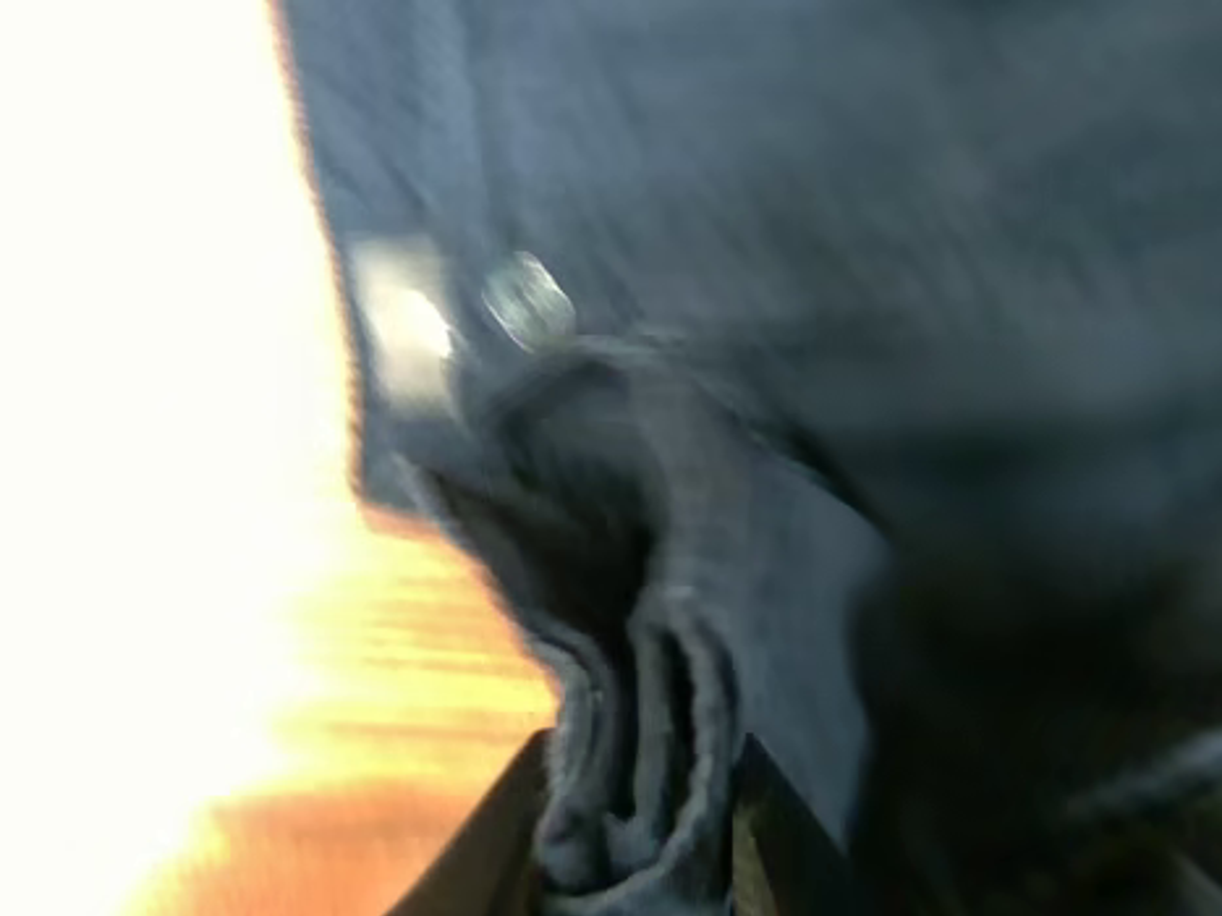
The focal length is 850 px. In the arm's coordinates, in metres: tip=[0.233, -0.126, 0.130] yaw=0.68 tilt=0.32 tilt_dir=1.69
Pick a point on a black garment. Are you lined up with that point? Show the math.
Black garment: at (972, 495)
Where the gripper would land: (558, 510)
Error right in the picture ≈ 0.121 m
Error up in the picture ≈ 0.000 m
Picture right, in the arm's axes = (cos(yaw), sin(yaw)) = (cos(0.68), sin(0.68)) = (0.778, 0.629)
Picture up, in the arm's axes = (-sin(yaw), cos(yaw)) = (-0.629, 0.778)
Move = error right × picture right + error up × picture up = 0.121 × (0.778, 0.629) + 0.000 × (-0.629, 0.778) = (0.094, 0.076) m
Target = tip + move = (0.233, -0.126) + (0.094, 0.076) = (0.327, -0.050) m
Length of the move = √(0.094² + 0.076²) = 0.121 m
Lined up (within 0.02 m)? 0.121 ≥ 0.02, so no
